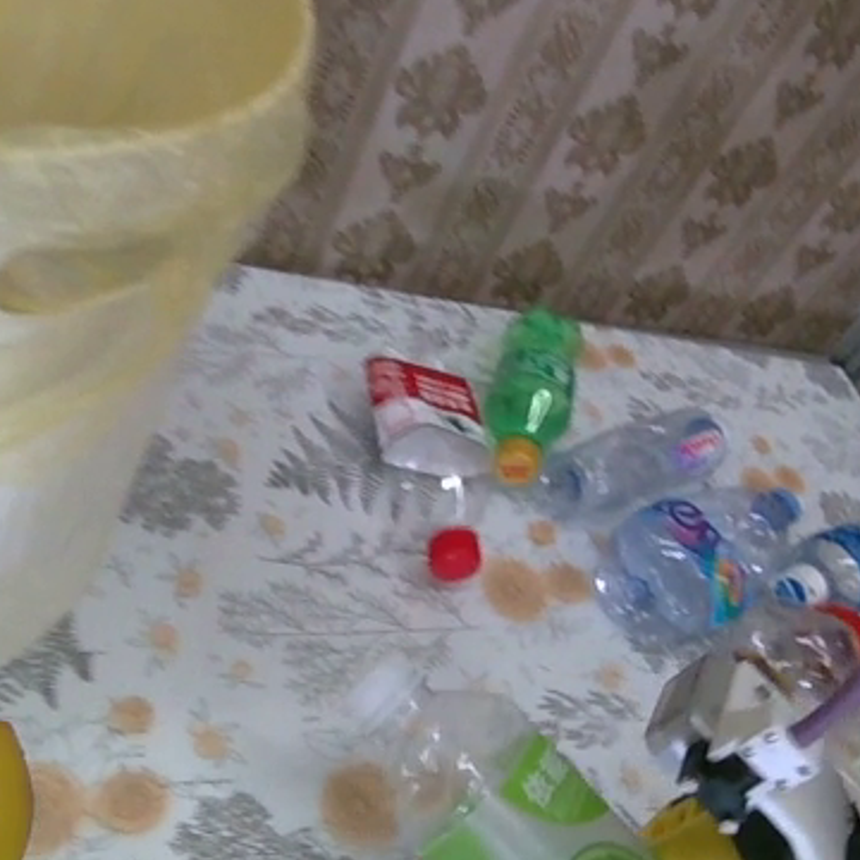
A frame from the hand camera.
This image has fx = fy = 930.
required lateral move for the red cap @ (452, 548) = left
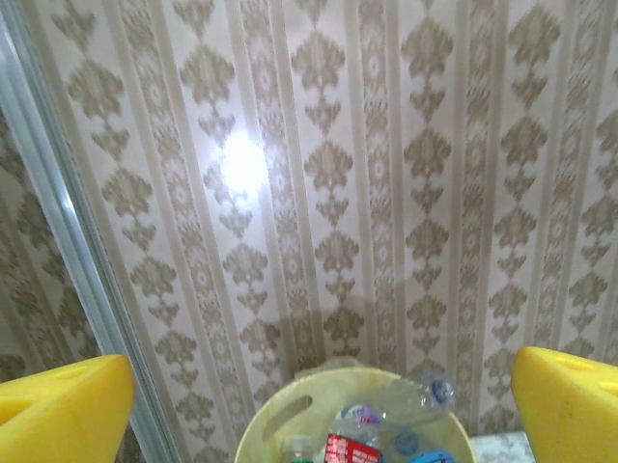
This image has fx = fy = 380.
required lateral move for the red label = right
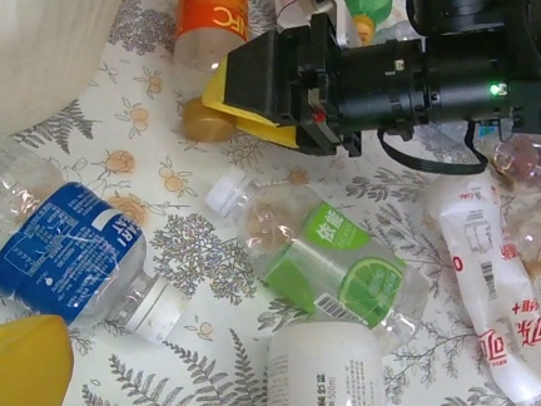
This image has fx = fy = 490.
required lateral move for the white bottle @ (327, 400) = right
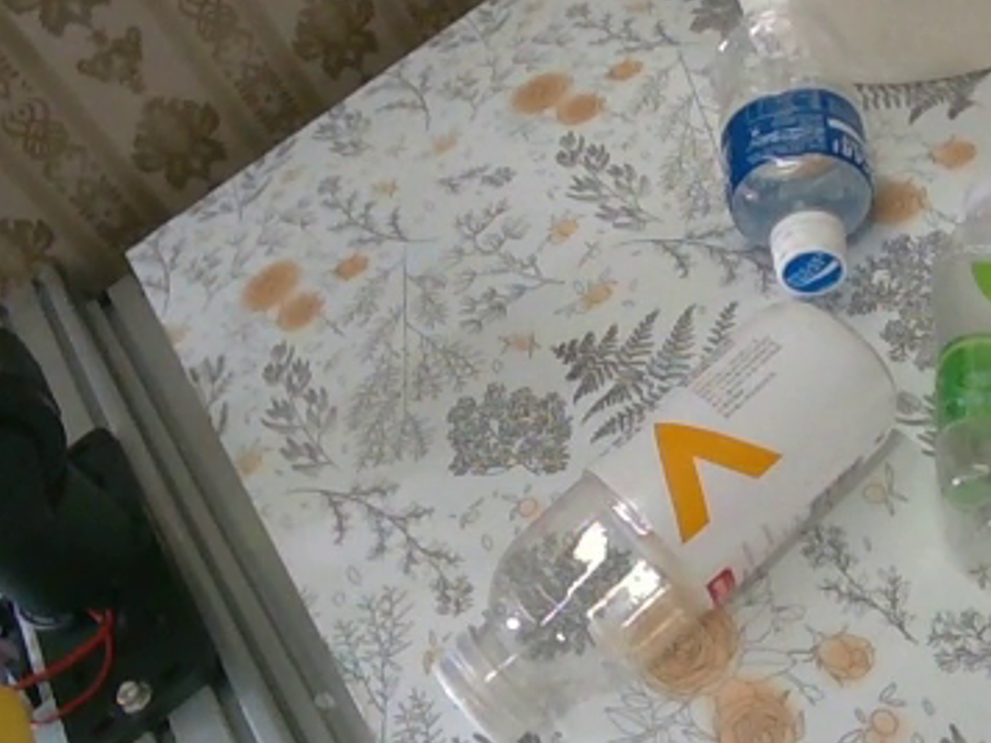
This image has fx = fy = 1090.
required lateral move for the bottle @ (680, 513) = right
